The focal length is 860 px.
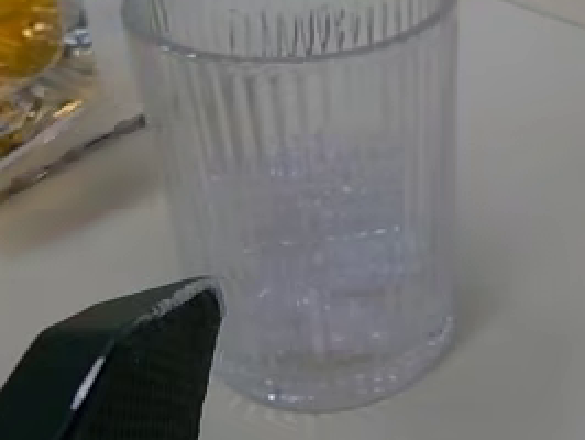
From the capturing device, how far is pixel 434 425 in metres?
0.197

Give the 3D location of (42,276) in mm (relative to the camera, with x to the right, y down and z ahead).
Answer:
(-69, 16, 255)

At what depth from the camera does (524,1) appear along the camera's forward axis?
38.8cm

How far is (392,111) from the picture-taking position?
0.582 feet

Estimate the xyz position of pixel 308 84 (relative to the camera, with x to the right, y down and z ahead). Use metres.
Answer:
(0.004, -0.026, 0.165)

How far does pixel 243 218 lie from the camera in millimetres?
185

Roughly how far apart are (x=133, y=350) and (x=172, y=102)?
102 millimetres

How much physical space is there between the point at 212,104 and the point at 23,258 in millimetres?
117

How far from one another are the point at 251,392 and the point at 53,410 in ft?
0.475

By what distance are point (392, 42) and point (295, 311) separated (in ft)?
0.215

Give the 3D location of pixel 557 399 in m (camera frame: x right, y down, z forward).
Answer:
(0.063, 0.043, 0.198)

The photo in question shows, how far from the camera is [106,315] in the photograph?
83 mm

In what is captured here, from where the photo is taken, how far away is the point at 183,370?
0.304 ft

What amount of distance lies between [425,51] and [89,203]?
0.468 feet

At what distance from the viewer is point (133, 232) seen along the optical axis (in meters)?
0.269

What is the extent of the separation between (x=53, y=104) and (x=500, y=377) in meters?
0.157

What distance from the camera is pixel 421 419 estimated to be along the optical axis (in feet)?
0.654

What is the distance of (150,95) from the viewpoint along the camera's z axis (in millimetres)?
181
